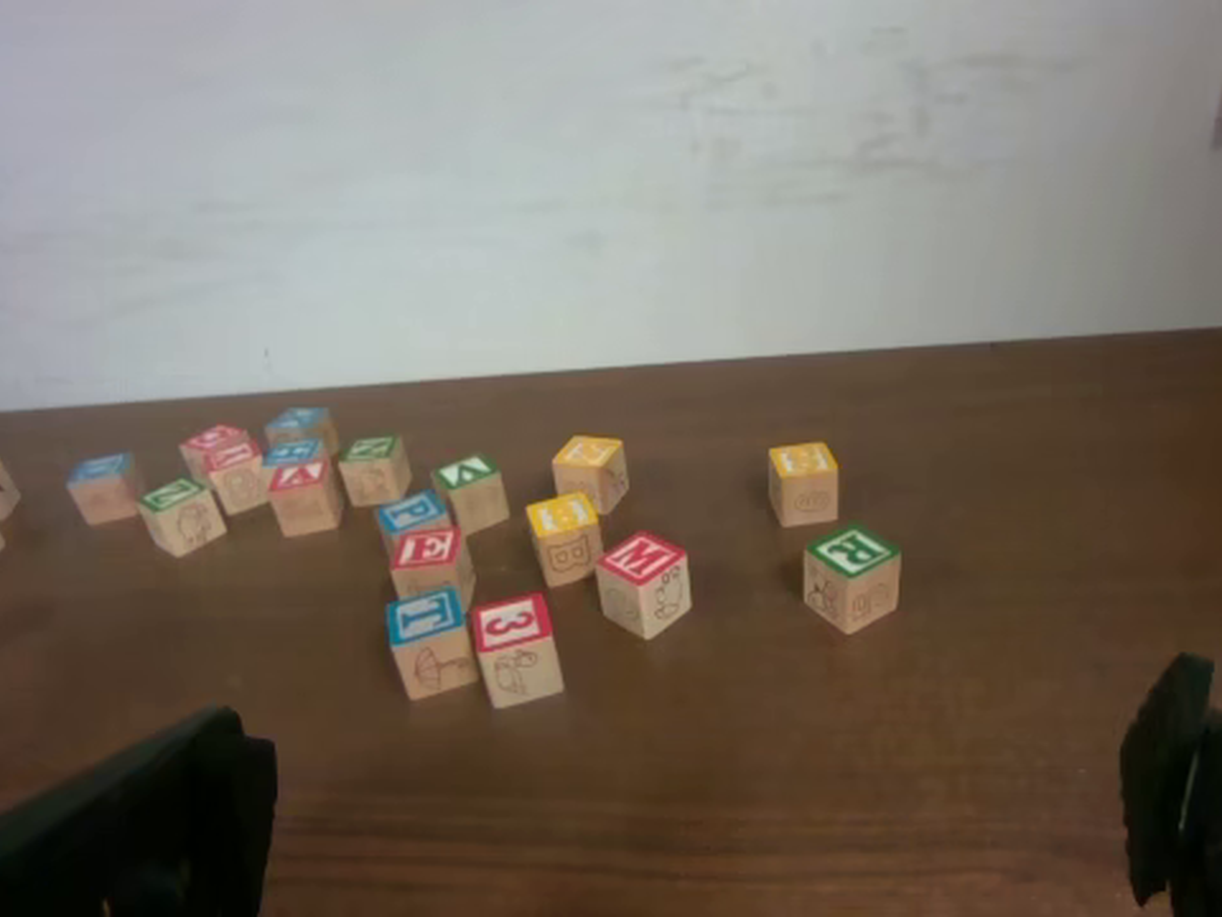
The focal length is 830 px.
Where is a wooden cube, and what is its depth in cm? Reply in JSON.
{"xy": [515, 640], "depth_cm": 32.8}
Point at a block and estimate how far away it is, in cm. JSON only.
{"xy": [854, 561], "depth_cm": 34.7}
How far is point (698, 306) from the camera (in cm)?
60.7
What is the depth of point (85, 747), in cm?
33.8
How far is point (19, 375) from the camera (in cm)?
66.3
